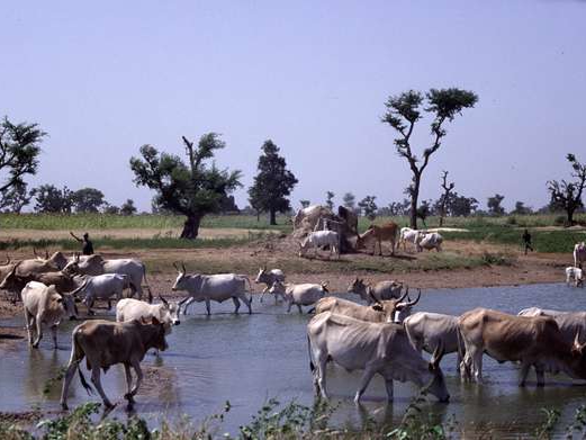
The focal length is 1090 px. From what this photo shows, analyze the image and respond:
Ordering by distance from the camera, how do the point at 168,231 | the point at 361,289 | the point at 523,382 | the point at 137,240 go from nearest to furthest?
1. the point at 523,382
2. the point at 361,289
3. the point at 137,240
4. the point at 168,231

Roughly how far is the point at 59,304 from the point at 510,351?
314 inches

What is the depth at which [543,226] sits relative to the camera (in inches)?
2766

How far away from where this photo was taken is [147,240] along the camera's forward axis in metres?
43.1

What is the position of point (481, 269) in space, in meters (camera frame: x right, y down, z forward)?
(6.53, 1.71, 37.61)

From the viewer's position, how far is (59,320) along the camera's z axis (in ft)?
63.5

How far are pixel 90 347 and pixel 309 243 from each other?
22.5 meters

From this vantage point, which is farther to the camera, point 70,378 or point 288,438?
point 70,378

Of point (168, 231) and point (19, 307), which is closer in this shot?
point (19, 307)

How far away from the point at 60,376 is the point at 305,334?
995cm

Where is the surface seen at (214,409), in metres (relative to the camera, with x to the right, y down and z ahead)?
(-1.03, 2.48, 14.25)

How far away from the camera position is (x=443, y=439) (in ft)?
31.1

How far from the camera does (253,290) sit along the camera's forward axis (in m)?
31.1

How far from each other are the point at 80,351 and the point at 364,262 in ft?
72.3

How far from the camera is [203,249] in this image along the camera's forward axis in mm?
38652

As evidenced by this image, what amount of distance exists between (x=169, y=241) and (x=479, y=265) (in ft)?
39.7

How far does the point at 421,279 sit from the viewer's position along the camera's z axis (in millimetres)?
34488

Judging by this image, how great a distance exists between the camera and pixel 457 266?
37.4 m

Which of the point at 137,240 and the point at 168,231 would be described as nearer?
the point at 137,240

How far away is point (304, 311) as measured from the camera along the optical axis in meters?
27.2

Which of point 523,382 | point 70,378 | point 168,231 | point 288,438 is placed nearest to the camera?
point 288,438

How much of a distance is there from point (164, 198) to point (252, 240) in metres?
9.92

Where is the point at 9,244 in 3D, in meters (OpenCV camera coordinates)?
(-10.34, 0.90, 39.50)
